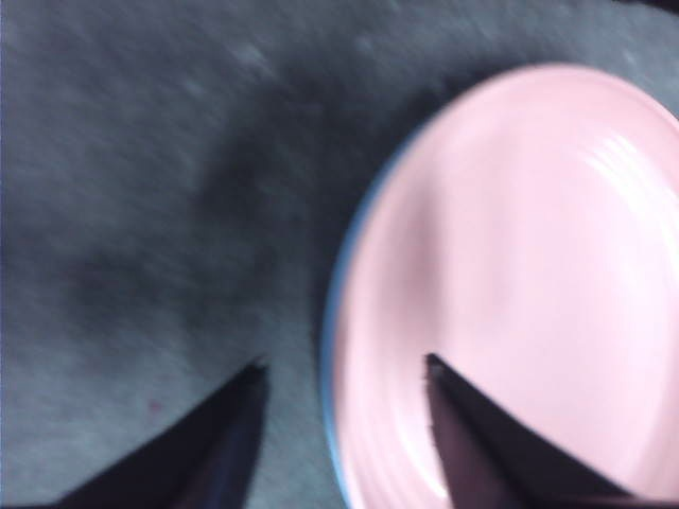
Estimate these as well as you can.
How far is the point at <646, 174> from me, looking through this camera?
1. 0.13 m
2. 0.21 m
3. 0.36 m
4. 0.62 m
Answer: 2
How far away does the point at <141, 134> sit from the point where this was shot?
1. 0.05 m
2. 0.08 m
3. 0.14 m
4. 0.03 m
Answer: 3
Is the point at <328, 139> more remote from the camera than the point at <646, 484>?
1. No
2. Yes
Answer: 1
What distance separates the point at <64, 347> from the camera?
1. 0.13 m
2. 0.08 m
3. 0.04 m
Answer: 1
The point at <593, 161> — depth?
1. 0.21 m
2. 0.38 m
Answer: 1
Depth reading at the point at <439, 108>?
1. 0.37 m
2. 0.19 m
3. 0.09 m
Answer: 2
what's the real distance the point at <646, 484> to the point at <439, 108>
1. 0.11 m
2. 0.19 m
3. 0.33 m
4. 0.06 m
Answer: 2
